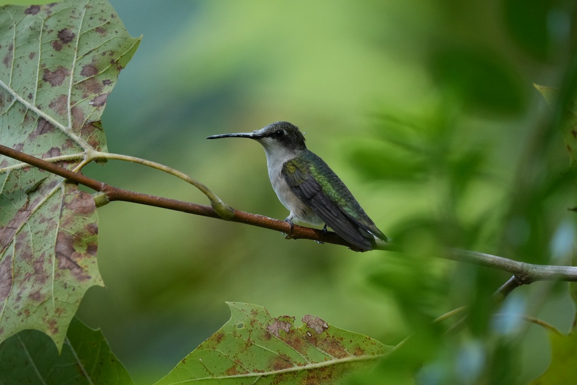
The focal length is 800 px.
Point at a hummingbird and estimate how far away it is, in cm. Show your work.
Location: (310, 186)
Opposite edges: (255, 130), (372, 246)
Apparent span = sqrt((372 - 255)^2 + (246 - 130)^2) = 165 px
Physical span ≈ 5.9 cm
Depth = focal length * physical span / apparent span = 800 * 5.9 / 165 = 28.6 cm
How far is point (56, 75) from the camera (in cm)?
22.4
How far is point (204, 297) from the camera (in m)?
0.394
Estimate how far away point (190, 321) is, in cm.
37.8
